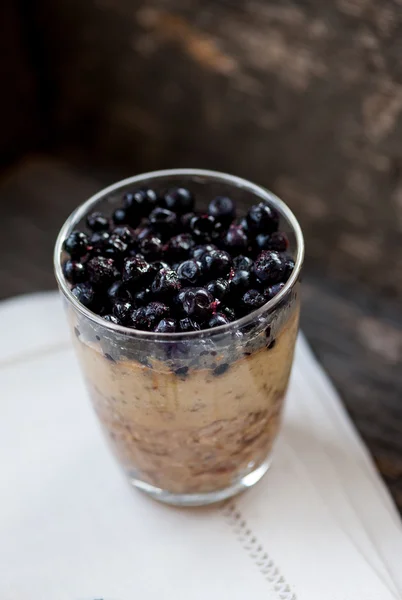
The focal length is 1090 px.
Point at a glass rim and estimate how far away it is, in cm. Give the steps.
Location: (165, 174)
Edges: (53, 260), (303, 242)
Size in the image = sqrt((303 - 53)**2 + (260 - 242)**2) = 251 px
True size ~ 8.9 cm
Distance from the camera = focal length * true size / size in the image = 1090 * 8.9 / 251 = 38.6 cm
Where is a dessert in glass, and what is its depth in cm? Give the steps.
Location: (183, 325)
Edges: (171, 172), (201, 502)
Size in the image = sqrt((201 - 171)**2 + (502 - 172)**2) = 331 px
True size ~ 11.1 cm
Distance from the camera = focal length * true size / size in the image = 1090 * 11.1 / 331 = 36.6 cm
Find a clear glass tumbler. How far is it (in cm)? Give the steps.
Location: (189, 376)
Edges: (183, 169), (192, 505)
Size in the image = sqrt((192 - 183)**2 + (505 - 169)**2) = 336 px
True size ~ 11.3 cm
Distance from the camera = focal length * true size / size in the image = 1090 * 11.3 / 336 = 36.7 cm
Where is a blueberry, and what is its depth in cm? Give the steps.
Location: (149, 316)
Edges: (132, 324), (168, 307)
Size in the image = sqrt((168 - 132)**2 + (324 - 307)**2) = 40 px
True size ~ 1.3 cm
Distance from the camera = focal length * true size / size in the image = 1090 * 1.3 / 40 = 35.4 cm
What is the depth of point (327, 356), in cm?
48.2
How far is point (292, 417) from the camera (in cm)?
43.2
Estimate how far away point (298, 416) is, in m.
0.432
